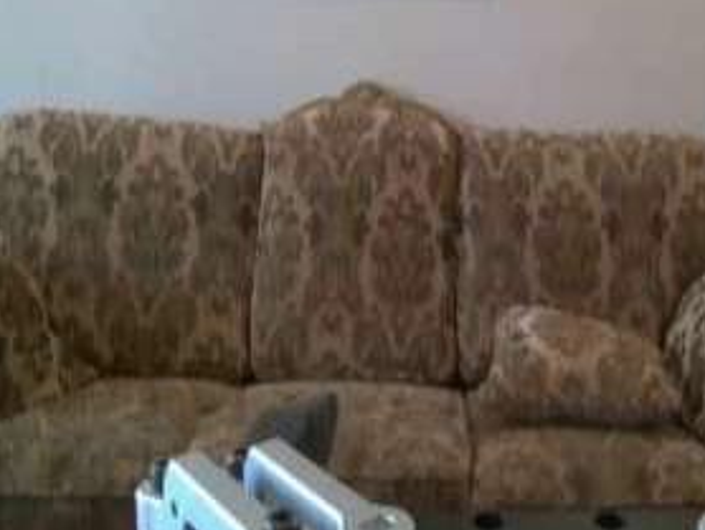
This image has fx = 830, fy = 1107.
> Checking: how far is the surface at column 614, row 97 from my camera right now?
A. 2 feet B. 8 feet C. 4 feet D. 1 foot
B. 8 feet
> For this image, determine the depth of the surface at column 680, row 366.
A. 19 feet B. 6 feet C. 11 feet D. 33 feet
B. 6 feet
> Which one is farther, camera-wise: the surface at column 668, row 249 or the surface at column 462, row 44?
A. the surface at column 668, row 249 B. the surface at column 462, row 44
B. the surface at column 462, row 44
